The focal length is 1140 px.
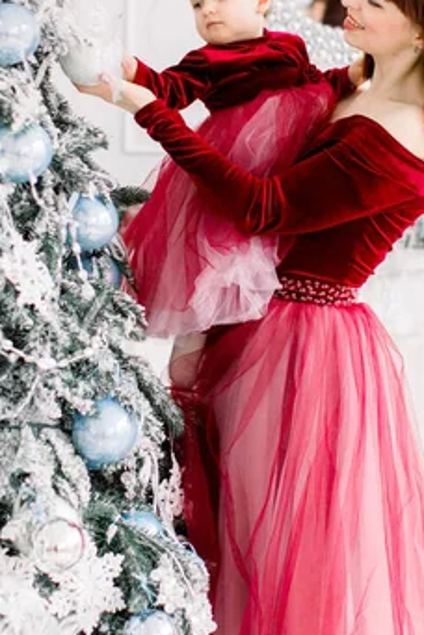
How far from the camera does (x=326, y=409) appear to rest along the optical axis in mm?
1789

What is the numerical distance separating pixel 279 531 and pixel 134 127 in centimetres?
163

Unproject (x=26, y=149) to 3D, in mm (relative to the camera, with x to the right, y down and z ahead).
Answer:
(-224, -203, 1367)

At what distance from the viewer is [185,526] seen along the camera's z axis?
5.95 ft

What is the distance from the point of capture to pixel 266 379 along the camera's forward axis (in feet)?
5.90

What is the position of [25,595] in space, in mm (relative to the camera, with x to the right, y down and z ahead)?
(-225, 334, 1393)

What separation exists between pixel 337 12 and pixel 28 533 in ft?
7.03

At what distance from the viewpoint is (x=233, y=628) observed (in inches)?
71.3

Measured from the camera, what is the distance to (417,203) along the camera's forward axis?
1.79m

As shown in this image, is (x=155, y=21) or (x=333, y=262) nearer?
(x=333, y=262)

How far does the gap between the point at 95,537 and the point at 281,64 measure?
2.62ft

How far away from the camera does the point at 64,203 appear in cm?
146

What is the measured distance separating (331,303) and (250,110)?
339mm

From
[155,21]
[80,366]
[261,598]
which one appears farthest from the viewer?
[155,21]

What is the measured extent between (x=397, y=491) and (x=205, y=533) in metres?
0.32

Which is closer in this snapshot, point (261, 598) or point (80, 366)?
point (80, 366)

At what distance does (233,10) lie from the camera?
5.84 feet

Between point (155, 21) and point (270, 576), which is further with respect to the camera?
point (155, 21)

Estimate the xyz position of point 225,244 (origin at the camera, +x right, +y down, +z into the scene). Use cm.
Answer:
(2, -11, 173)

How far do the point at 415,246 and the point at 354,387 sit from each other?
4.09ft

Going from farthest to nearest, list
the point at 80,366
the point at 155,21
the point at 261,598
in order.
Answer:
the point at 155,21 → the point at 261,598 → the point at 80,366

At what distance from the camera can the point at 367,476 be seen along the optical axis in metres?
1.79

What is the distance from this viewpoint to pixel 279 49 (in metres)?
1.81
